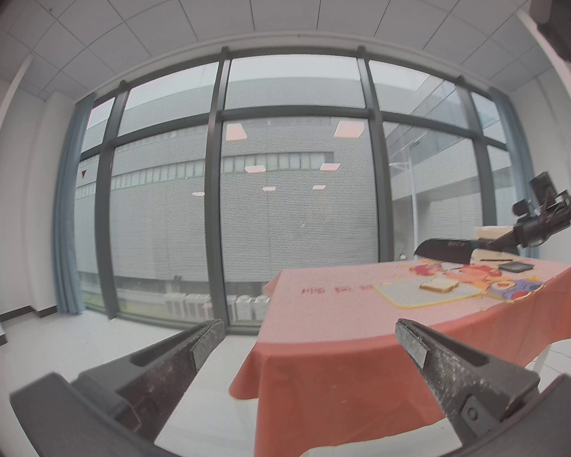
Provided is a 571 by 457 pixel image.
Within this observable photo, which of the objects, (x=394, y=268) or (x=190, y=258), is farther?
(x=190, y=258)

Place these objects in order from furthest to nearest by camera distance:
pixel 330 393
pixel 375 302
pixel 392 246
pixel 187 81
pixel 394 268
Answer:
pixel 187 81 → pixel 392 246 → pixel 394 268 → pixel 375 302 → pixel 330 393

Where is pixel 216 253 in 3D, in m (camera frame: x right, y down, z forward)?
(-0.586, 0.207, 1.541)

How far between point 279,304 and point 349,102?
191.1 cm

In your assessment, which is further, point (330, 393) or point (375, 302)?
point (375, 302)

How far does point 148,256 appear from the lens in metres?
1.66

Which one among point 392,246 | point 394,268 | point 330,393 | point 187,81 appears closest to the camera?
point 330,393

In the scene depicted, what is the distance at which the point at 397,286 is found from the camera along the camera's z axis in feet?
1.53

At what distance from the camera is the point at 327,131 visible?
158.2cm

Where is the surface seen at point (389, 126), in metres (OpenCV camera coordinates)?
(1.007, -1.013, 1.531)

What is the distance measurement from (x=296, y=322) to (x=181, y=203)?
5.530ft

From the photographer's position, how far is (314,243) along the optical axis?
159.8cm

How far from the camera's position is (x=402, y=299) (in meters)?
0.37

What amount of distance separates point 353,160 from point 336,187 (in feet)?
1.04

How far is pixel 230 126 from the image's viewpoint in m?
1.63

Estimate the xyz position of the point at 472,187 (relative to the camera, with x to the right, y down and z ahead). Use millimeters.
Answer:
(2090, -483, 1471)

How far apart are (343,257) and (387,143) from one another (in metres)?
1.17

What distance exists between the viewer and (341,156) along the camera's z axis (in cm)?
157.9

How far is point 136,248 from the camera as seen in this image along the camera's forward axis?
1.67 meters

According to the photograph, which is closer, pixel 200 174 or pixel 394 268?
pixel 394 268

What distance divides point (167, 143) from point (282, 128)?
3.851ft

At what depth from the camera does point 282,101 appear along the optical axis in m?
1.58

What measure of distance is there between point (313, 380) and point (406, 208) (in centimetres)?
173.4
